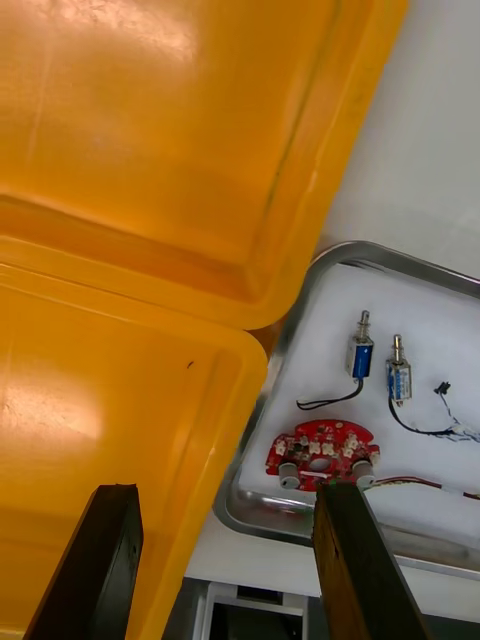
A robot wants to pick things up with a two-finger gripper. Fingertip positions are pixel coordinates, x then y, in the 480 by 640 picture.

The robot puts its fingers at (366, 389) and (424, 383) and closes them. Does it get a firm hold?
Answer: Yes

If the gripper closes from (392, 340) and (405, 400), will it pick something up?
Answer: Yes

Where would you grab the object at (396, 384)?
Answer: [[373, 374], [420, 369]]

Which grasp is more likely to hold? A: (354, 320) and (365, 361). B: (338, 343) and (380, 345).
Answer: B

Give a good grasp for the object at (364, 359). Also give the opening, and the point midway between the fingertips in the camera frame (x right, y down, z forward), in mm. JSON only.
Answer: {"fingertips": [[336, 339], [383, 343]], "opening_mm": 37, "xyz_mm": [98, 24, 297]}

